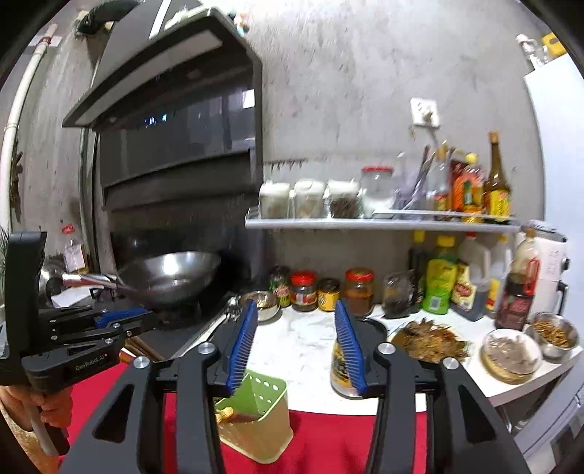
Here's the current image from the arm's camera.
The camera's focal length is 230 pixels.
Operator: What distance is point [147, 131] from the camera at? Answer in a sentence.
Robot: Its depth is about 66.3 centimeters.
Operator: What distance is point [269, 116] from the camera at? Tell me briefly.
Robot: Around 62.6 centimeters.
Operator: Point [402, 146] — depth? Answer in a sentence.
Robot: Its depth is about 56.2 centimeters.
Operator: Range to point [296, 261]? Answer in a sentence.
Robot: It's 72.5 centimeters away.
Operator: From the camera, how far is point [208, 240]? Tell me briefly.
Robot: 77.8 centimeters from the camera.
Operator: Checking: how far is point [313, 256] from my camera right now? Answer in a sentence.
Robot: It's 70.7 centimeters away.
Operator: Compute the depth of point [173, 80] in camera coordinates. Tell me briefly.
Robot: Estimated at 52.6 centimeters.
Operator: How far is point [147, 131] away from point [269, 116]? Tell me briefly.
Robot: Best guess: 51.1 centimeters.
